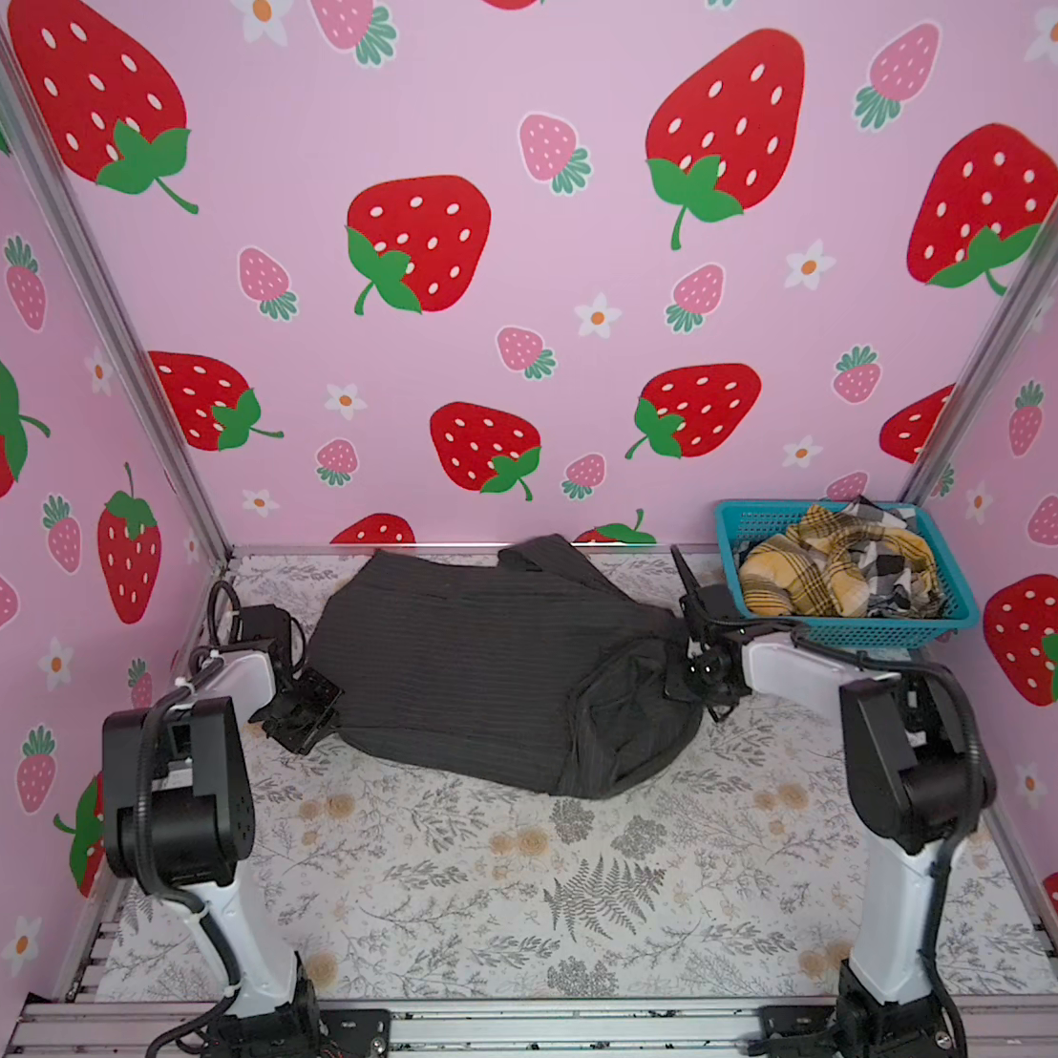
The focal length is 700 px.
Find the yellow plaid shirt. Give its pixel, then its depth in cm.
(814, 568), 107.1 cm
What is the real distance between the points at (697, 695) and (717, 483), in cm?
41.1
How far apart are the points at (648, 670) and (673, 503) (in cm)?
34.2
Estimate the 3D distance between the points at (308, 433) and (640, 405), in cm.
51.8
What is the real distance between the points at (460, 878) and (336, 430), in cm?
68.8
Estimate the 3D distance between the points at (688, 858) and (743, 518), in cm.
58.0
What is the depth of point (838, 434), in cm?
110.4
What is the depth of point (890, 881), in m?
0.599
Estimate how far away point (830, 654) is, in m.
0.648
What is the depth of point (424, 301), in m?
0.930
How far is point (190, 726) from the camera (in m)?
0.527
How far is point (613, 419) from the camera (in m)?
1.083
